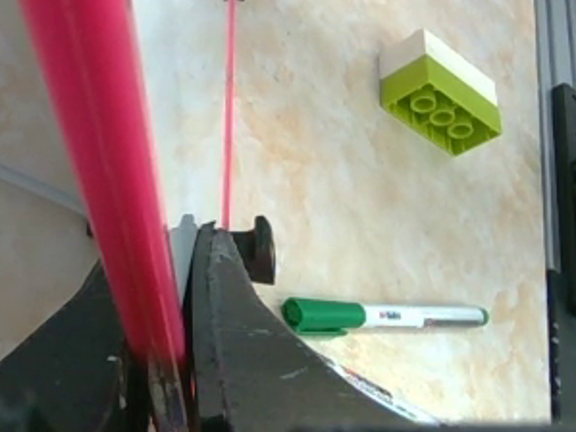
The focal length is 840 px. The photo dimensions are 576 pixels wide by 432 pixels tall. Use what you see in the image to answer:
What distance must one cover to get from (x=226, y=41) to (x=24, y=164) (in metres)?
0.14

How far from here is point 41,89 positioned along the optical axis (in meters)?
0.29

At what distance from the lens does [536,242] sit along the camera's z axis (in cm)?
53.3

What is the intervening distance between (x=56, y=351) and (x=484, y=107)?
1.363 feet

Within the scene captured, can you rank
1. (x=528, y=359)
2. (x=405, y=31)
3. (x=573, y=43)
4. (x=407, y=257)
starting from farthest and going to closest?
(x=573, y=43) > (x=405, y=31) > (x=528, y=359) > (x=407, y=257)

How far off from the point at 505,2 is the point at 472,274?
273 mm

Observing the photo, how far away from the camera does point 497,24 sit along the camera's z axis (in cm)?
62.0

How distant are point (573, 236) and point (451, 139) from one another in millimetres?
119

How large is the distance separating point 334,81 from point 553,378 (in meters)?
0.20

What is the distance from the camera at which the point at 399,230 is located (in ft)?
1.41

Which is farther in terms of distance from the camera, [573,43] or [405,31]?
[573,43]

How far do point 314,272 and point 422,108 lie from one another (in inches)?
5.51

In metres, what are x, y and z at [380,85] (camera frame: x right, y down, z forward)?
(0.050, -0.073, 0.469)

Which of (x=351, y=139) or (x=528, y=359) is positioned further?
(x=528, y=359)

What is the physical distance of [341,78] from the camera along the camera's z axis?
1.455ft

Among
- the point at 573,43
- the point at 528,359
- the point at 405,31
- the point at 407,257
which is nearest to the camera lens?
the point at 407,257

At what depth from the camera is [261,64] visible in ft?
1.30

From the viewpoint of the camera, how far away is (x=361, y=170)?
1.390 feet

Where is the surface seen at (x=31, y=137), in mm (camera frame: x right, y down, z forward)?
(-89, -27, 280)

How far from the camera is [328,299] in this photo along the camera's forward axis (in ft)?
1.17

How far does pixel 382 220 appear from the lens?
1.384ft

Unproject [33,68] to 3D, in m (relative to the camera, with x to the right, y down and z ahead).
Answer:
(-0.093, -0.053, 0.291)
